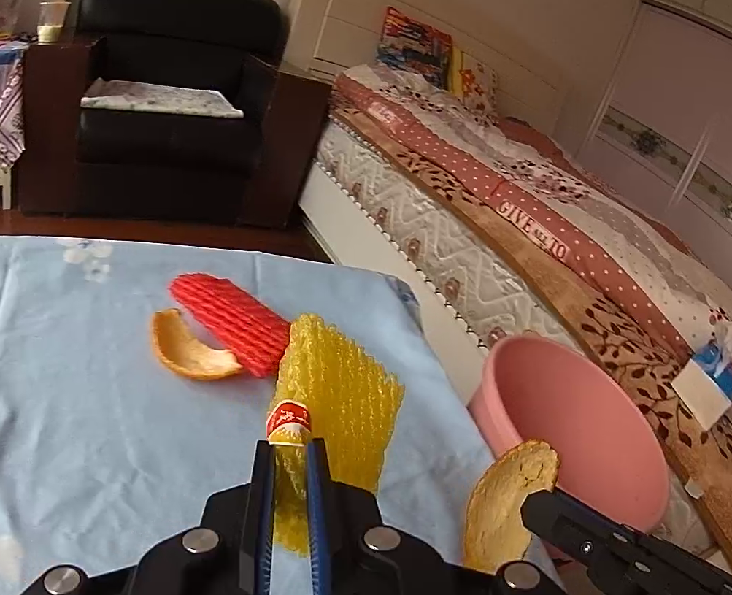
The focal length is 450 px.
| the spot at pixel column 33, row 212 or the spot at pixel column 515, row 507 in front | the spot at pixel column 515, row 507 |
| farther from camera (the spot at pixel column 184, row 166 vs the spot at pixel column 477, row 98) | the spot at pixel column 477, row 98 |
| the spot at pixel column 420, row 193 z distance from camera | 1038mm |
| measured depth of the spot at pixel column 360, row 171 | 1245mm |
